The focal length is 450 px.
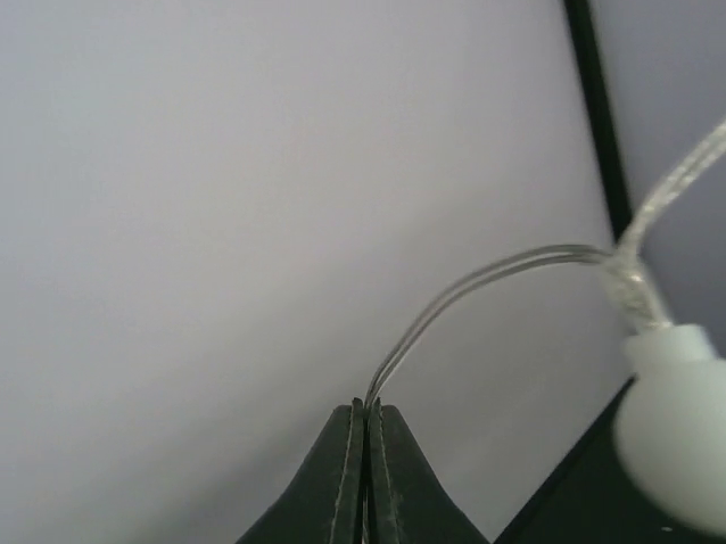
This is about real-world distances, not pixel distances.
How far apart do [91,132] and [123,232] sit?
0.079m

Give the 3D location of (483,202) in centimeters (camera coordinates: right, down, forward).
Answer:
(16.1, -9.4, 59.7)

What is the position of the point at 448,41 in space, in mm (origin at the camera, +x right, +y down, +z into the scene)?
(107, -287, 552)

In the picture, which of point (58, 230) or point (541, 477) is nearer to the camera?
point (58, 230)

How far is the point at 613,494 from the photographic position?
0.616 metres

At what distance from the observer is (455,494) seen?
58.2cm

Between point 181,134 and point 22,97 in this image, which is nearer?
point 22,97

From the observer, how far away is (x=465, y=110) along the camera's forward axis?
1.879 feet

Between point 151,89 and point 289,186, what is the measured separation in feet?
0.463

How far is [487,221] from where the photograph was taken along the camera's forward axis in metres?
0.603

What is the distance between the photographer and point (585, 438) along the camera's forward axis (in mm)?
732

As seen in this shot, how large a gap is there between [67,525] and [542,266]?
2.091 feet

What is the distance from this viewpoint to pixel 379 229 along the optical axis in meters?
0.501

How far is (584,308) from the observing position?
29.44 inches

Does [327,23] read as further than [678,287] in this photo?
No

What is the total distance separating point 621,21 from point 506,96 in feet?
0.766

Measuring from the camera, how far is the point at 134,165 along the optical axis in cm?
35.9

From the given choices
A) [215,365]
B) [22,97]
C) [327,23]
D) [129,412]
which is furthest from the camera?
[327,23]

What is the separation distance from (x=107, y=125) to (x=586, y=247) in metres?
0.701

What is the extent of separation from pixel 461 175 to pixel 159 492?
1.557 feet

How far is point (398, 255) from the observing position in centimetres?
51.8

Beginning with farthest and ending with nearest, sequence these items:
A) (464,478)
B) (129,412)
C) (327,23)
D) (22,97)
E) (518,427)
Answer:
(518,427) > (464,478) > (327,23) > (129,412) > (22,97)

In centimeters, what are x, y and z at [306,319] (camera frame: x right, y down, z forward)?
(-5.7, 4.8, 45.4)
